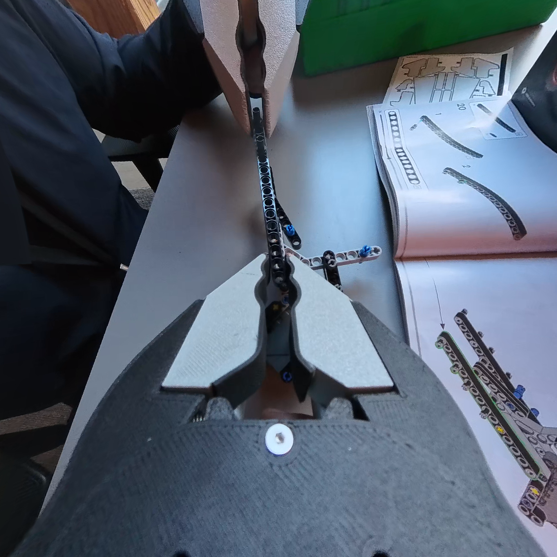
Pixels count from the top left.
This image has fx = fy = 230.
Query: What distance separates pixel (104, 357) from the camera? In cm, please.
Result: The depth is 19.4 centimetres.
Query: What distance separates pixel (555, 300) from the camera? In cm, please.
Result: The depth is 14.9 centimetres.
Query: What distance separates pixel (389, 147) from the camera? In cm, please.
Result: The depth is 21.9 centimetres.
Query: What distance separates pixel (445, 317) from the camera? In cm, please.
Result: The depth is 15.6 centimetres.
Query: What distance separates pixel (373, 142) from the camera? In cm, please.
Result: The depth is 23.6 centimetres.
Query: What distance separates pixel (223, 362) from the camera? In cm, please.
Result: The depth is 7.0 centimetres.
